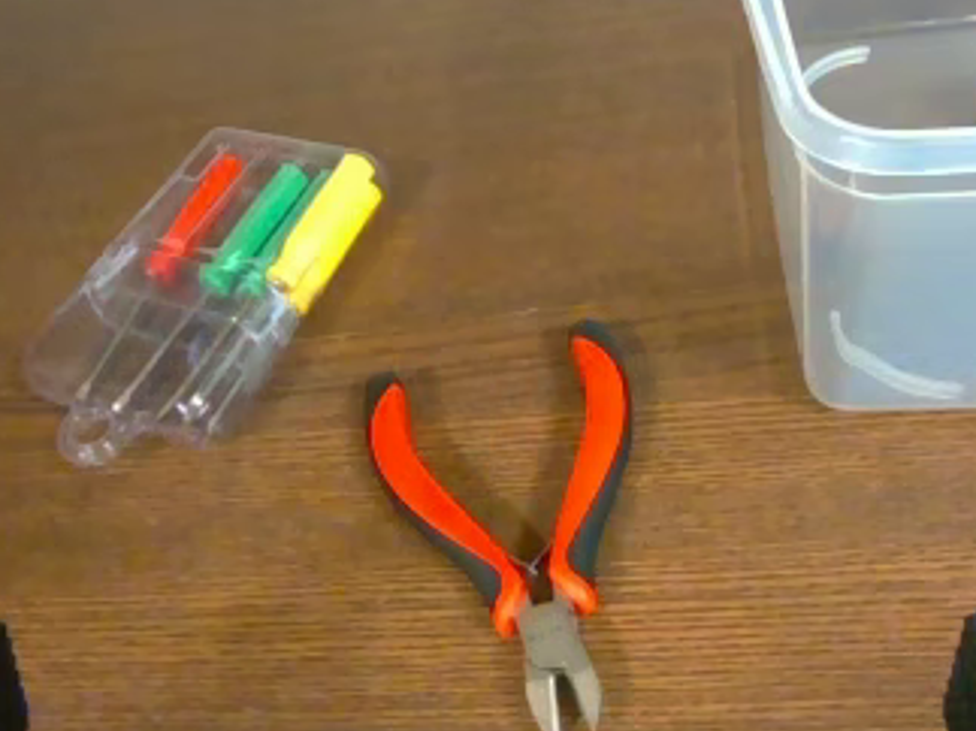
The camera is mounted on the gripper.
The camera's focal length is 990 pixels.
Question: Estimate how far the handle seen at (593, 348) sits to the left or right of the gripper tips. A rough figure will do.
Answer: right 3 cm

Question: How far in the gripper's pointing direction does the handle seen at (593, 348) lie beyond the fingertips? A rough figure will do.
Answer: 16 cm

Question: From the wrist camera view, how far is the pliers from the fingertips? A rough figure will do.
Answer: 13 cm

